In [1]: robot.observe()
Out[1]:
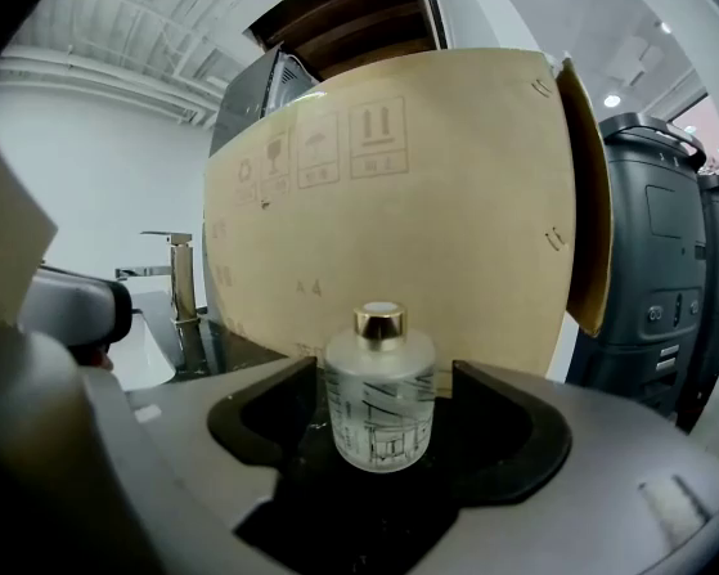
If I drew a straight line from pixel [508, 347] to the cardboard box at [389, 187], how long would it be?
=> That's roughly 166 mm.
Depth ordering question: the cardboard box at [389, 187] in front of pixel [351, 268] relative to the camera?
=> Yep.
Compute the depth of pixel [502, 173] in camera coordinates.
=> It's roughly 102 mm from the lens.
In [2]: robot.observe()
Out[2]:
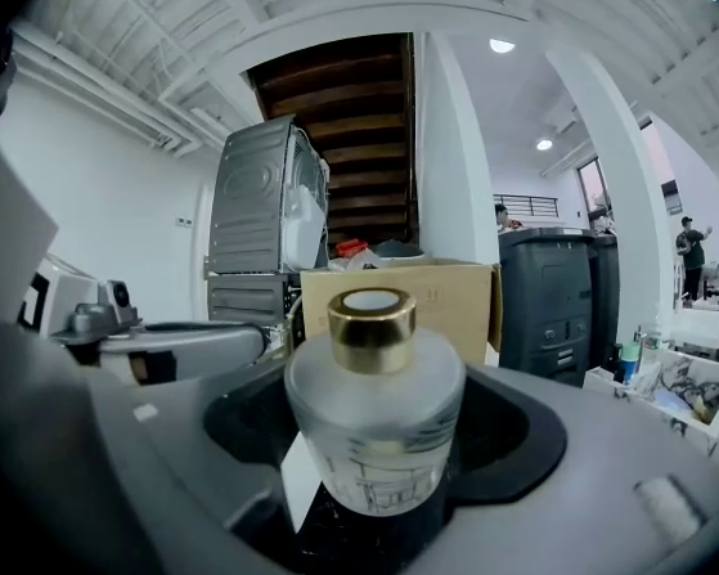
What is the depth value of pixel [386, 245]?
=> Roughly 1335 mm from the viewpoint.
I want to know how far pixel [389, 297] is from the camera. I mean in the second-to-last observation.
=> 165 mm or so.
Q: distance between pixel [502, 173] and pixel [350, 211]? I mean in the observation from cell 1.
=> Around 123 mm, point to point.
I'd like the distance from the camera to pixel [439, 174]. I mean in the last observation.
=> Maybe 1034 mm.
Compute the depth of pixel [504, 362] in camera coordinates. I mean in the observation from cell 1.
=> 138 mm or so.
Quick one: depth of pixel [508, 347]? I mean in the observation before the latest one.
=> Roughly 134 mm from the viewpoint.
